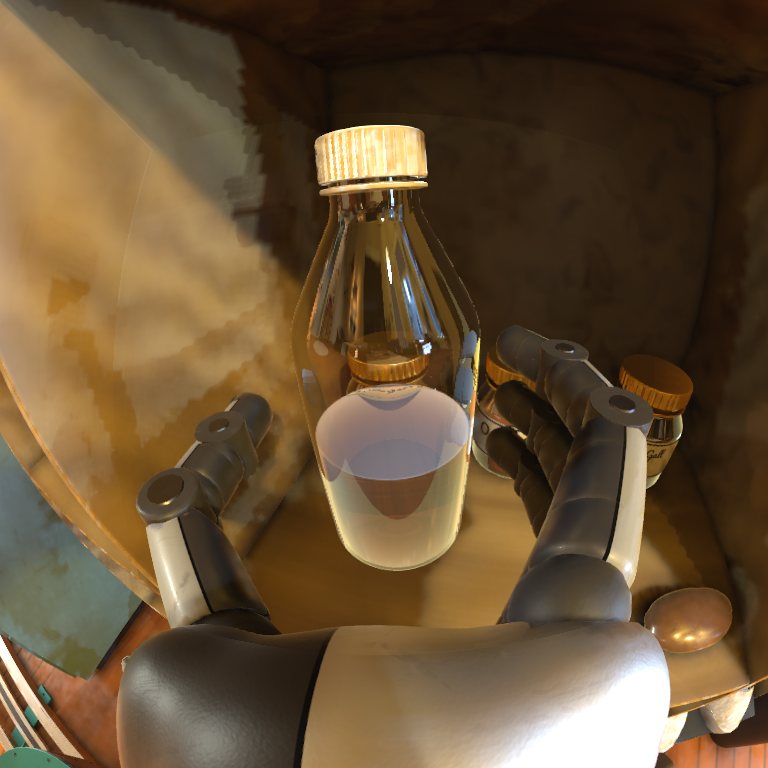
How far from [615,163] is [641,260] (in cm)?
7.3

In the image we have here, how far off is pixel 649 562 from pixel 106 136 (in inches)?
12.37

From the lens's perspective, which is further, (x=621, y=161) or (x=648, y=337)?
(x=648, y=337)

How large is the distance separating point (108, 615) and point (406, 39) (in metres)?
1.043

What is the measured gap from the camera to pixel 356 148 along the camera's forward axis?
8.1 cm

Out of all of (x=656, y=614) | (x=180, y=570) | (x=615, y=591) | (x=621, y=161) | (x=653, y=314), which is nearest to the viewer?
(x=615, y=591)

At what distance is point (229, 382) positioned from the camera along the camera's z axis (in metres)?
0.156

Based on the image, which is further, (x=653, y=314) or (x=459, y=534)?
(x=653, y=314)

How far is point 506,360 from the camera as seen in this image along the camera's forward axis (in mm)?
116

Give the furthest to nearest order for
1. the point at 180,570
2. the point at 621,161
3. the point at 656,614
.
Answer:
the point at 621,161 → the point at 656,614 → the point at 180,570

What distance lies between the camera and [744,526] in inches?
4.28

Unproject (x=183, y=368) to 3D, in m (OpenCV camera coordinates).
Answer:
(-0.083, -0.006, 0.126)

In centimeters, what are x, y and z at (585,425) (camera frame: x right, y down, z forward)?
(4.5, 0.9, 6.8)

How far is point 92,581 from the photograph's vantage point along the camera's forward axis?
0.463 m

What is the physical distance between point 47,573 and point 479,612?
2.544 ft

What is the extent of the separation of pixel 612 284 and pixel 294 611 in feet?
0.957

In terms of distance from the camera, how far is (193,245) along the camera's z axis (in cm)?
12.1

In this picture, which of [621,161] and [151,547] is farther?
[621,161]

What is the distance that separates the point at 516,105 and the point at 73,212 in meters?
0.249

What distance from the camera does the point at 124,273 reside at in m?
0.092

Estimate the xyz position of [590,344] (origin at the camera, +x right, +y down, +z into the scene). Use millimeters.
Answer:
(163, -31, 238)

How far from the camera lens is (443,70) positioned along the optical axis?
0.541ft

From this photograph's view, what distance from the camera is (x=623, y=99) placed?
135 millimetres
